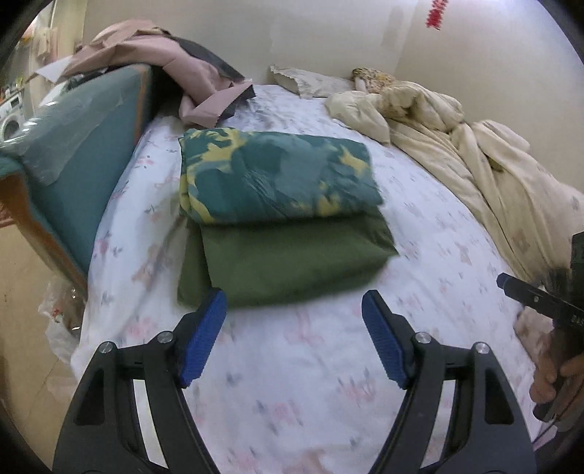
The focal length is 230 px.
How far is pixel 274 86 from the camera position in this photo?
1.01 meters

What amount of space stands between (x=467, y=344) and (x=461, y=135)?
2.610 ft

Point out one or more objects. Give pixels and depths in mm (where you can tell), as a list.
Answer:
- cream duvet (474, 156): 567 mm
- teal cushion (84, 164)
- patterned teal-and-yellow pants (277, 178): 271 mm
- folded green garment (292, 262): 250 mm
- bed sheet (292, 383): 198 mm

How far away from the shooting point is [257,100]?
0.80 metres

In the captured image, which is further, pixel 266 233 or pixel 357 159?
pixel 357 159

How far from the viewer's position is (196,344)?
7.2cm

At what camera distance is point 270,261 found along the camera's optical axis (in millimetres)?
242

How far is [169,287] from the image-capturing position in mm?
233

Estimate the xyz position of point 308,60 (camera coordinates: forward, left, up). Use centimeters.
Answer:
(105.6, -10.6, 106.4)

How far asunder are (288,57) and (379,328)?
1.43m

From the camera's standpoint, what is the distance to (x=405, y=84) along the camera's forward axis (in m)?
0.65

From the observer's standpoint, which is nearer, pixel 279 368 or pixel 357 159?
pixel 279 368

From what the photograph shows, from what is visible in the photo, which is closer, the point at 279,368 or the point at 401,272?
the point at 279,368

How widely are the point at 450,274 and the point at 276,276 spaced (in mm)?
342

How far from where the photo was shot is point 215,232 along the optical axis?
239 millimetres

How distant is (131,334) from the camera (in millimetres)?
178

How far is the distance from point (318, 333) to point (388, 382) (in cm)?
11.2

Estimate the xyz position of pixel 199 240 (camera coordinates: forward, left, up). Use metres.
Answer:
(0.250, 0.109, -0.006)
